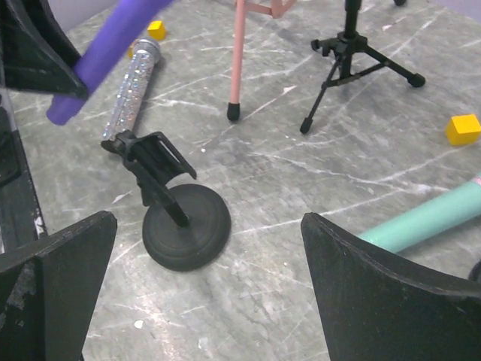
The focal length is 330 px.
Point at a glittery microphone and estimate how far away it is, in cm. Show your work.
Location: (147, 56)
Endpoints: (119, 91), (142, 99)
Span in the image = √((142 - 119)² + (99 - 91)²) = 24 px
Actual span ≈ 3.8 cm
Depth = focal length · actual span / span in the image = 330 · 3.8 / 24 = 52.2 cm
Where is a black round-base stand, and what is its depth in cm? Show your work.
Location: (185, 247)
Endpoints: (152, 258), (221, 198)
Span in the image = √((221 - 152)² + (258 - 198)²) = 91 px
Actual span ≈ 11.4 cm
Depth = focal length · actual span / span in the image = 330 · 11.4 / 91 = 41.3 cm
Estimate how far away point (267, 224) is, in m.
0.400
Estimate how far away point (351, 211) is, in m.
0.384
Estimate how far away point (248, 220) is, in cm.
40.8
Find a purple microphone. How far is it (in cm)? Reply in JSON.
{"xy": [89, 71], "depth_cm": 34.1}
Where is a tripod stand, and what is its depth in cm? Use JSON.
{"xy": [349, 44], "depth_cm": 40.5}
